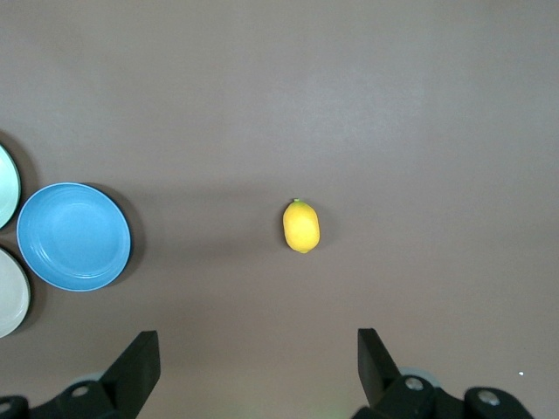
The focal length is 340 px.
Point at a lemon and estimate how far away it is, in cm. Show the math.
Pixel: (301, 230)
Endpoints: (297, 199), (304, 252)
Size in the image = √((304 − 297)² + (252 − 199)²) = 53 px
Actual size ≈ 9.1 cm
Depth = focal length × actual size ÷ size in the image = 340 × 9.1 ÷ 53 = 58.4 cm
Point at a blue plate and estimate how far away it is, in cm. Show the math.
Pixel: (72, 230)
Endpoints: (17, 237), (130, 237)
Size in the image = 130 − 17 = 113 px
Actual size ≈ 19.3 cm
Depth = focal length × actual size ÷ size in the image = 340 × 19.3 ÷ 113 = 58.1 cm
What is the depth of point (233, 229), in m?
0.608
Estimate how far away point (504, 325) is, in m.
0.641
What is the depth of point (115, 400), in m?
0.111
